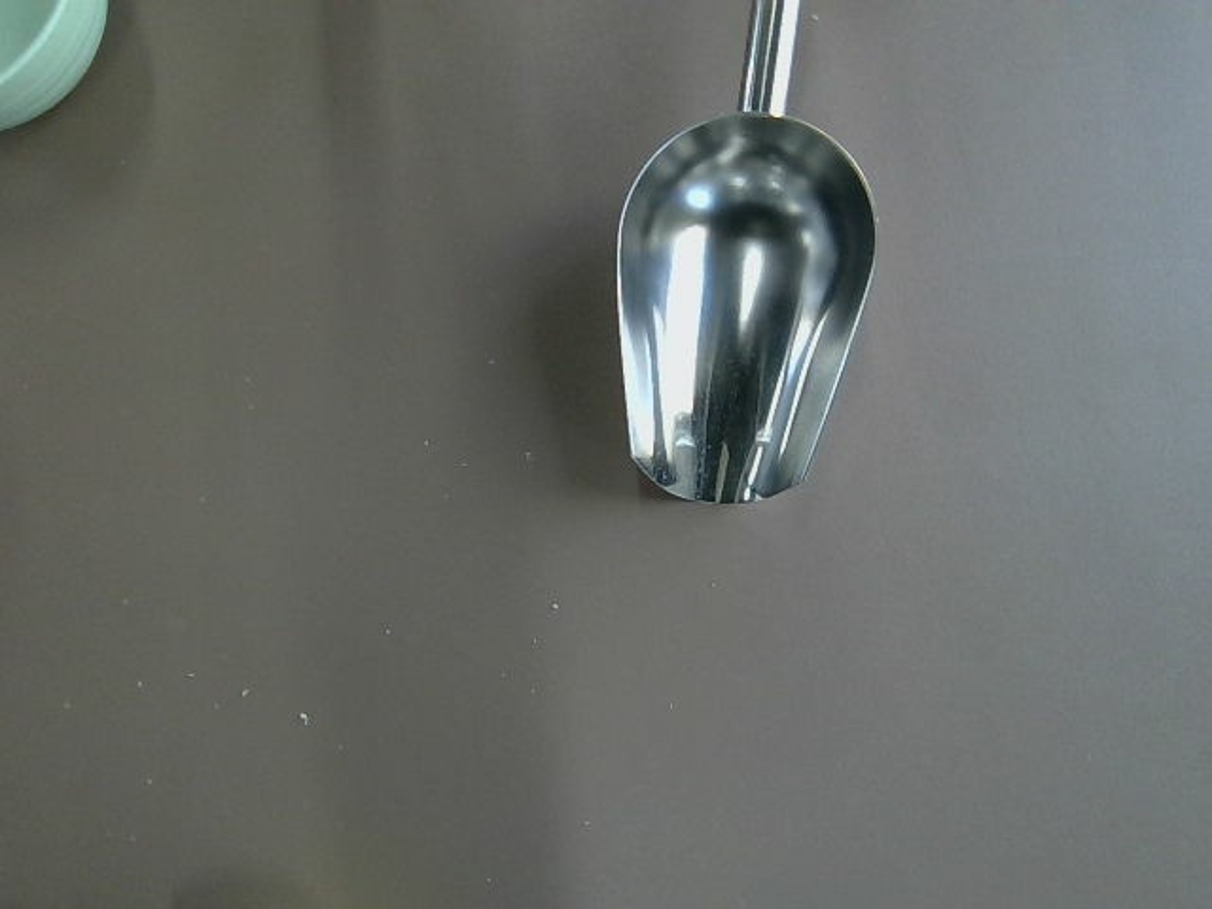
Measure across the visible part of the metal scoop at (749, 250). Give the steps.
Actual size ≈ 9.4 cm
Endpoints: (620, 250), (873, 250)
Size in pixels = 873 − 620 = 253 px
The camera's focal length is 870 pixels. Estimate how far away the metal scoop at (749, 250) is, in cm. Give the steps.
Distance = focal length × actual size / size in pixels = 870 × 9.4 / 253 = 32.3 cm
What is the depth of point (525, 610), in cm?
35.7
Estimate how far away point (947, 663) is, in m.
0.34
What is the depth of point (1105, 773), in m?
0.34
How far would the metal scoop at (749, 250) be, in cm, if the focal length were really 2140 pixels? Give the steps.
Distance = focal length × actual size / size in pixels = 2140 × 9.4 / 253 = 79.5 cm
